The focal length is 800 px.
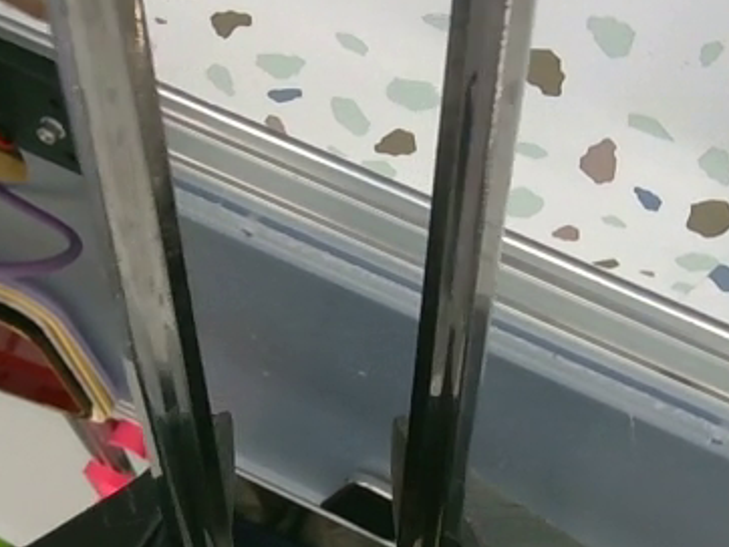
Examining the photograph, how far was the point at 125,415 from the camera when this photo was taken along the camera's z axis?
2.496ft

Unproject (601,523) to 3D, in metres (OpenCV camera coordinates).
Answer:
(0.154, 0.163, 0.512)

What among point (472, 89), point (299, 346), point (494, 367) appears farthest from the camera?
point (299, 346)

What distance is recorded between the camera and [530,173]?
284mm

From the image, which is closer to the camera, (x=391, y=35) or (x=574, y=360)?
(x=391, y=35)

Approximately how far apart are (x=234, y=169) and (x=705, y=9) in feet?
0.677

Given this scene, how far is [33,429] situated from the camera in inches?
82.57

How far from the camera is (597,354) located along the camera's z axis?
356mm

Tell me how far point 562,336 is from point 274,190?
14.4 centimetres

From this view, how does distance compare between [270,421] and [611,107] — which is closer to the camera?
[611,107]

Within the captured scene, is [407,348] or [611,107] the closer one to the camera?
[611,107]

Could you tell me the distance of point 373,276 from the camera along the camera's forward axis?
0.373m

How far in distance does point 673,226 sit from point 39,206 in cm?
35.9

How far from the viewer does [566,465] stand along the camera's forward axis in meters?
0.463

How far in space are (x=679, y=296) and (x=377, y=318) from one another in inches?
6.04

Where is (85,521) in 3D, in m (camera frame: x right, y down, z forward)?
(-0.033, 0.029, 0.089)

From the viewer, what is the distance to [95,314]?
58.4 cm

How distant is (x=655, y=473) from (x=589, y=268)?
0.169 metres

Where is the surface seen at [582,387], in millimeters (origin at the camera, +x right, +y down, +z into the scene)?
(104, 55, 382)

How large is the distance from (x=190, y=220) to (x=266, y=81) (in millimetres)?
129

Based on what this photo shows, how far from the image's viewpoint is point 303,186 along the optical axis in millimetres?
346

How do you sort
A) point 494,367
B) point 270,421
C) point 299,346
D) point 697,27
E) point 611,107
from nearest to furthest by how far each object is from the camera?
1. point 697,27
2. point 611,107
3. point 494,367
4. point 299,346
5. point 270,421

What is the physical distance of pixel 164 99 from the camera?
333mm
